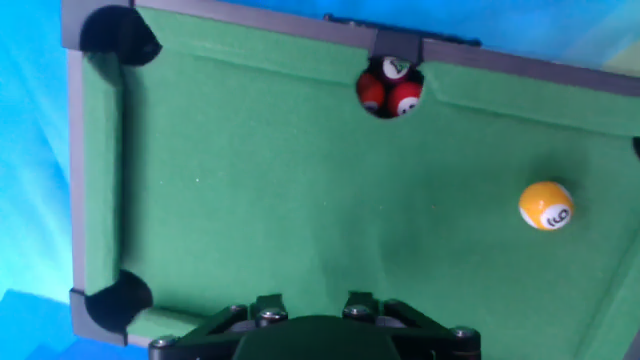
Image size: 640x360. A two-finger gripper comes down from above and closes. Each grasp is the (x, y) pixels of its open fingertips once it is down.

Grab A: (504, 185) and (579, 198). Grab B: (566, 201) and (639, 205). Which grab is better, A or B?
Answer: A

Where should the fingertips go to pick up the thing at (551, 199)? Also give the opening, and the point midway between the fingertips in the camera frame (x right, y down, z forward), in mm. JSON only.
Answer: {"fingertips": [[501, 222], [580, 172]], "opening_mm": 47, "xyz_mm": [116, 12, 244]}

